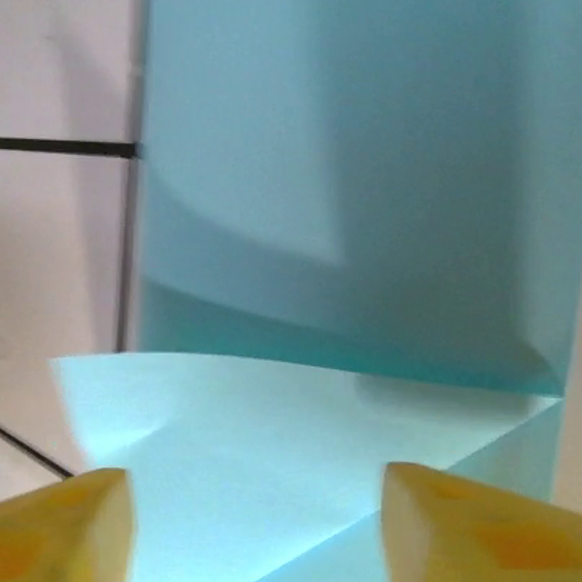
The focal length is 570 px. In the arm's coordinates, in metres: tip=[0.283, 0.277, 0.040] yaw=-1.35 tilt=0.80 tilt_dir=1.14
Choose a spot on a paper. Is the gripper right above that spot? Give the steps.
Paper: at (252, 459)
Where the gripper would land: (341, 453)
Error right in the picture ≈ -0.023 m
Error up in the picture ≈ -0.005 m
Picture right, in the arm's axes = (cos(yaw), sin(yaw)) = (cos(-1.35), sin(-1.35)) = (0.219, -0.976)
Picture up, in the arm's axes = (-sin(yaw), cos(yaw)) = (0.976, 0.219)
Move = error right × picture right + error up × picture up = -0.023 × (0.219, -0.976) + (-0.005) × (0.976, 0.219) = (-0.010, 0.021) m
New position = tip + move = (0.283, 0.277) + (-0.010, 0.021) = (0.273, 0.298) m
Distance to move = √((-0.010)² + 0.021²) = 0.023 m
Lined up (within 0.02 m)? 0.023 ≥ 0.02, so no
